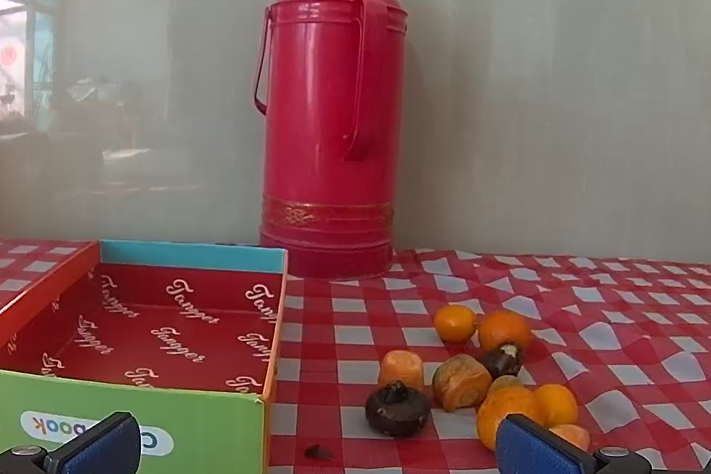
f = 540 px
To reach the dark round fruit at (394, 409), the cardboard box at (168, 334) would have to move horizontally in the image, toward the right.
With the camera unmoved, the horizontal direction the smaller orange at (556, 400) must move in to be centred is left.
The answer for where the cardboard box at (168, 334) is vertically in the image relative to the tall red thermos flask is down.
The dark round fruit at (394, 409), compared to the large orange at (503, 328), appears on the left side in the image.
